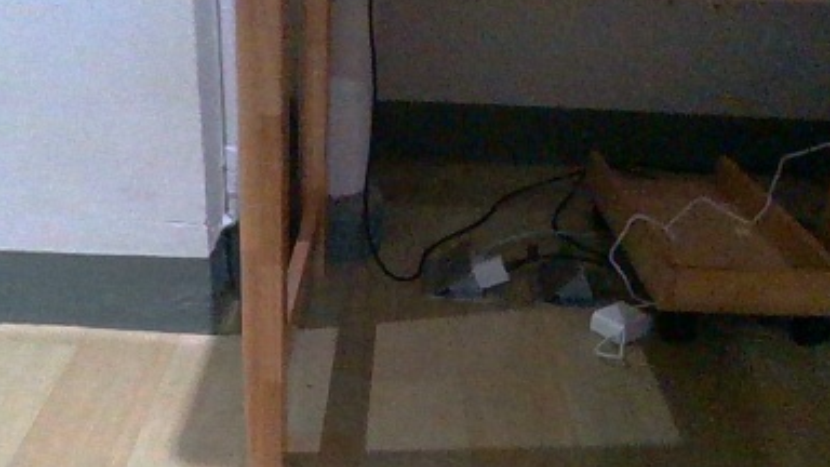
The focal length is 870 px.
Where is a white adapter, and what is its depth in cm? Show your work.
Location: (619, 323)
Endpoints: (594, 314), (647, 332)
Size in the image = √((647 − 594)² + (332 − 314)²) = 56 px
True size ≈ 7.3 cm
Depth = focal length × true size ÷ size in the image = 870 × 7.3 ÷ 56 = 113.4 cm
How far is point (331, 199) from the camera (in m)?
1.299
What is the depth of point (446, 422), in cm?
97.5
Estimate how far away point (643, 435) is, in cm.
96.4
